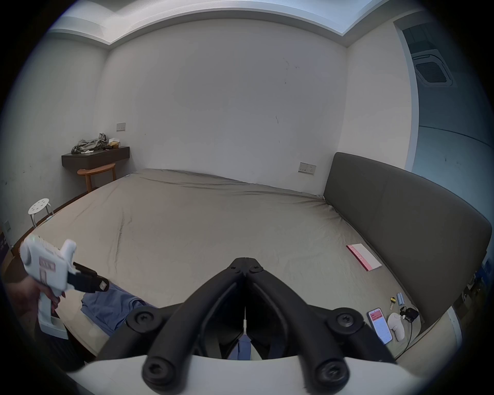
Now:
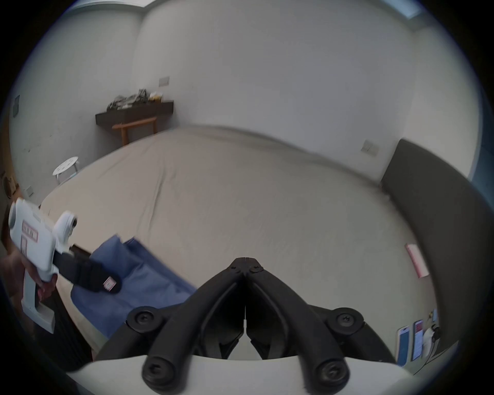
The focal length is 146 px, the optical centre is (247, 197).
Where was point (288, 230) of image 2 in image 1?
[216, 254]
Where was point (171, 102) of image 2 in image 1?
[127, 148]
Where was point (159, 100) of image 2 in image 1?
[117, 146]
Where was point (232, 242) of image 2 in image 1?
[172, 267]
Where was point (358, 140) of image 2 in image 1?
[293, 164]
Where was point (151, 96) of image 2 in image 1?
[110, 141]
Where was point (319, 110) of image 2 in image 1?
[254, 145]
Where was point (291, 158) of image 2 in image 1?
[230, 192]
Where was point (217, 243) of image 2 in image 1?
[162, 268]
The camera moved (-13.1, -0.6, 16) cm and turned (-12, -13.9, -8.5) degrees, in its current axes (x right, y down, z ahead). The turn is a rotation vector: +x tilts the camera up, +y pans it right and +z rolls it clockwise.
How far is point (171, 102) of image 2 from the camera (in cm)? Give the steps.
Match in image 1: (127, 148)
Lens distortion: too large to triangulate
Depth ≈ 123.8 cm
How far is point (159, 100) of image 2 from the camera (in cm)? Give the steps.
Match in image 1: (117, 146)
Lens distortion: too large to triangulate
Depth ≈ 112.7 cm
